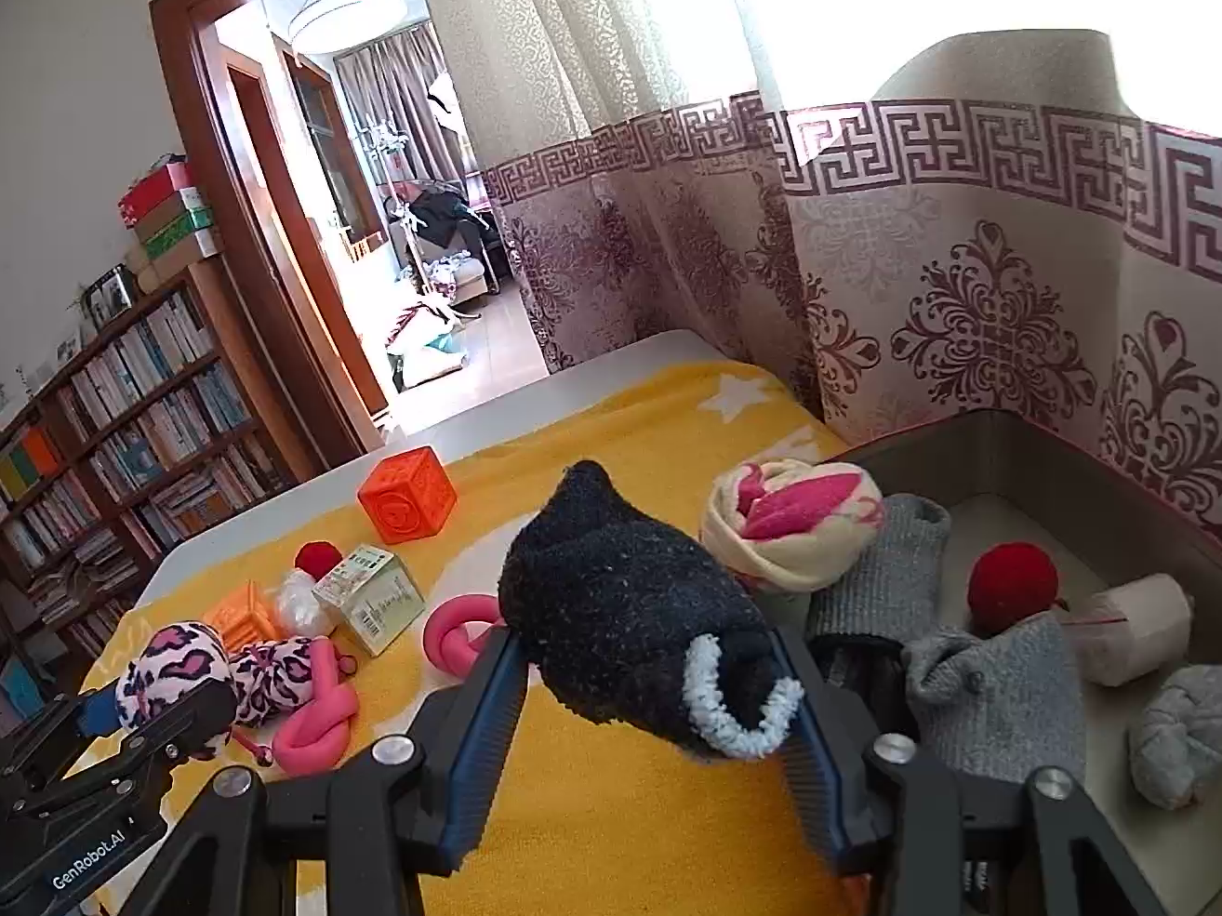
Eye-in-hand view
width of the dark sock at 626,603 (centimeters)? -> about 4.2 centimeters
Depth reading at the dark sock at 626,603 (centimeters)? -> about 10.6 centimeters
